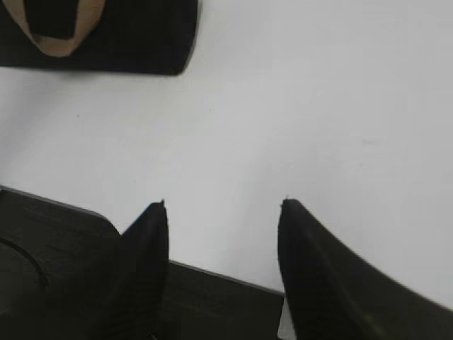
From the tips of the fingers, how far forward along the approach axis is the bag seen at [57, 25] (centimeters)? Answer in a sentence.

The bag seen at [57, 25] lies ahead of the gripper tips, along the gripper axis, by 31.9 centimeters.

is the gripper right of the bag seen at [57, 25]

Yes.

